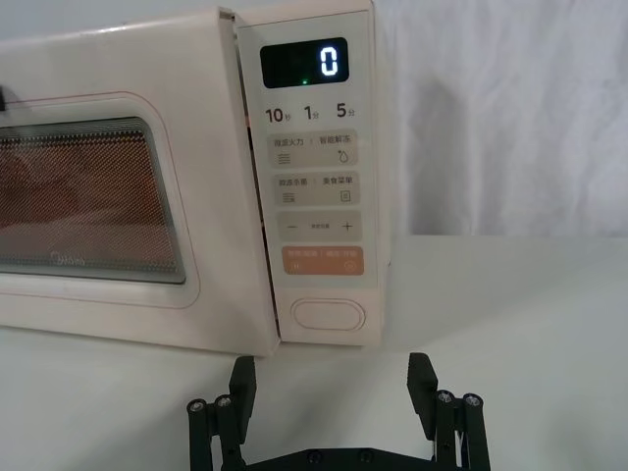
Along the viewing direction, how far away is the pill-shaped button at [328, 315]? It's roughly 0.295 m from the lens.
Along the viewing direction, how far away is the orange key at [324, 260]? It's roughly 0.276 m from the lens.
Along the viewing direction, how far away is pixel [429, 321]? It's roughly 0.346 m from the lens.
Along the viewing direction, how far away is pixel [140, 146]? It's roughly 0.275 m from the lens.
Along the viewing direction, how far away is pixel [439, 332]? It's roughly 0.330 m from the lens.
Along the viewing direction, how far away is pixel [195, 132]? It's roughly 0.259 m from the lens.
